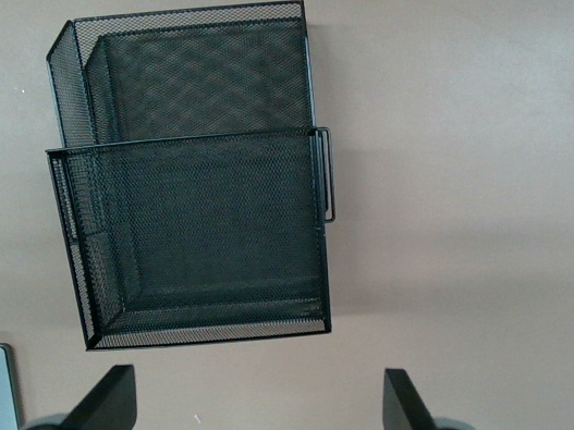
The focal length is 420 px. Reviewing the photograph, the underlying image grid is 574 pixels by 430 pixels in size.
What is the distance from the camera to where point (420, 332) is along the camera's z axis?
0.572m

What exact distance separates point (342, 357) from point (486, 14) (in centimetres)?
47.4

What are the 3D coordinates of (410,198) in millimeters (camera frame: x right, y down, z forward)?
(158, -21, 542)

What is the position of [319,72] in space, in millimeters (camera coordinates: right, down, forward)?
(40, -174, 518)

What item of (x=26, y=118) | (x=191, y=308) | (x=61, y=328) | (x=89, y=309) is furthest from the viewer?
(x=61, y=328)

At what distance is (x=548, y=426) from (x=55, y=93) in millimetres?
759

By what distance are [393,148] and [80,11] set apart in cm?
41.6

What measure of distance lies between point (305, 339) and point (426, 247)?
20.5 centimetres

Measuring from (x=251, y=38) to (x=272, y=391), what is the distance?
47.0 cm

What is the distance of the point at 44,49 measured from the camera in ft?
1.694

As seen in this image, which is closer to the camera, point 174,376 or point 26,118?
point 26,118

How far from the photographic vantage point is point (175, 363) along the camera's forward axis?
1.918ft

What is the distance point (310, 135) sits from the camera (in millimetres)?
396

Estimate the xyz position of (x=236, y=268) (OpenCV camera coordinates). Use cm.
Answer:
(-6.6, 7.0, 55.3)

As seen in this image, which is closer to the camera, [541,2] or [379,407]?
[541,2]

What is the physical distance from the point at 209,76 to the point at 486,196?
381mm

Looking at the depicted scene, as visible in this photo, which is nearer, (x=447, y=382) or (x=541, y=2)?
(x=541, y=2)

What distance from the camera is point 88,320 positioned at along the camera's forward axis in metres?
0.425

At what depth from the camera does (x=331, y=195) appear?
50.0 cm

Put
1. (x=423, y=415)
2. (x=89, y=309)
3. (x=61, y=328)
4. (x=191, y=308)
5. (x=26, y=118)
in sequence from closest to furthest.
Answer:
1. (x=423, y=415)
2. (x=89, y=309)
3. (x=191, y=308)
4. (x=26, y=118)
5. (x=61, y=328)

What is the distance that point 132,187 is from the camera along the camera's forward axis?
21.14 inches

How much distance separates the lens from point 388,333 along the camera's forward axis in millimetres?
573

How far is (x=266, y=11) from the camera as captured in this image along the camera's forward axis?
501mm
